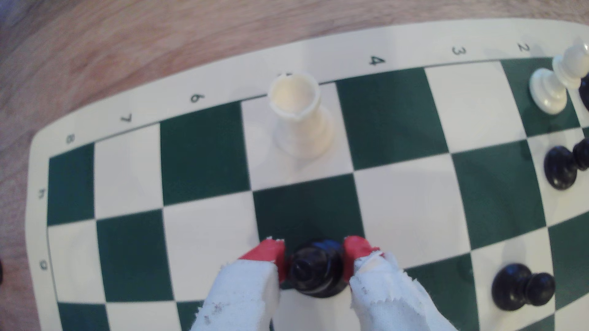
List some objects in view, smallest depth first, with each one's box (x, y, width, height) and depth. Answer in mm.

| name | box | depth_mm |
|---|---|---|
| white chess pawn | [268, 73, 65, 86] | 117 |
| white chess pawn | [529, 44, 60, 71] | 124 |
| green and white chessboard | [26, 19, 563, 312] | 142 |

